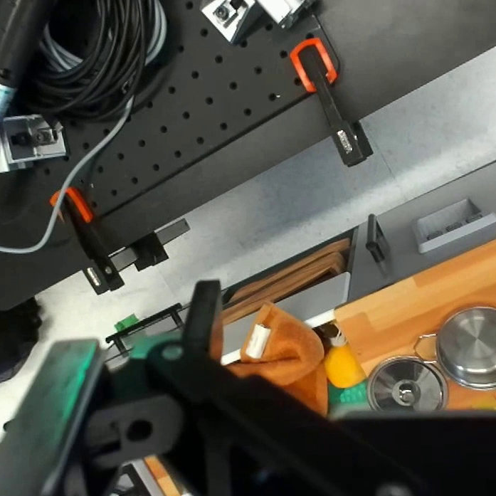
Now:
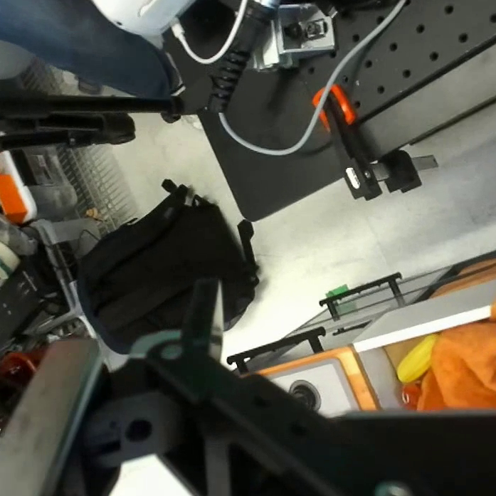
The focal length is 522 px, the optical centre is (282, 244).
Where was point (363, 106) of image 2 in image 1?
[100, 206]
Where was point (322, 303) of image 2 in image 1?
[109, 340]
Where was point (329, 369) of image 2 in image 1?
hidden
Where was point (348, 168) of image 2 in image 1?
[88, 267]
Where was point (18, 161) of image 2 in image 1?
out of view
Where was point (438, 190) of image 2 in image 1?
[209, 221]
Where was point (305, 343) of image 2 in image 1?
hidden
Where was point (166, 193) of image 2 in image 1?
out of view
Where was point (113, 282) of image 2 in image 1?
out of view
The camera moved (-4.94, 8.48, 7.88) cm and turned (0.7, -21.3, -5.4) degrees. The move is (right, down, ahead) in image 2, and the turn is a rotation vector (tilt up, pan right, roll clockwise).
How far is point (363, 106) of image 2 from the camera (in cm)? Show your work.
Match in image 1: (100, 206)
Lens distortion: small
Without the rotation = (100, 206) rotated by (-0.7, 21.3, 5.4) degrees = (305, 207)
Parallax in y = 207 - 106 = 101 px
Pixels from centre = 207 - 244 = -37 px
Depth = (focal length * move down - pixels from centre * move ahead) / parallax = (522 * 8.48 - (-37) * 7.88) / 101 = (4426.56 - (-291.56)) / 101 = 4718.12 / 101 = 46.7 cm
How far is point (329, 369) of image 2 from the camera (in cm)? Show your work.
Match in image 1: hidden, so can't triangulate
Depth by eye: about 70.0 cm
